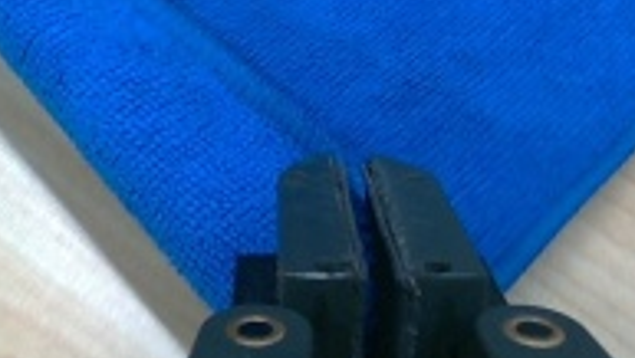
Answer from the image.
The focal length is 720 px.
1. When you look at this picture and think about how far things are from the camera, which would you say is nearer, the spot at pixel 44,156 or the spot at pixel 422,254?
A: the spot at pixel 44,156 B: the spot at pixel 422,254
B
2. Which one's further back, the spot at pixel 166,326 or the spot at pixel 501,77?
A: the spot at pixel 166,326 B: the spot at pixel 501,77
B
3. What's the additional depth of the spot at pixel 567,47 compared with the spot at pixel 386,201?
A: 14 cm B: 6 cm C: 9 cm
C
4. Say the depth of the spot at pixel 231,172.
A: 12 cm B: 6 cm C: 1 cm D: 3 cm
A
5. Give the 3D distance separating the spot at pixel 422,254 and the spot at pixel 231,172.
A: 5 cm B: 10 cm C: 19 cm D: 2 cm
A
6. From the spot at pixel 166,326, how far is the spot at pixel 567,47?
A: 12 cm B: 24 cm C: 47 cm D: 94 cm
A
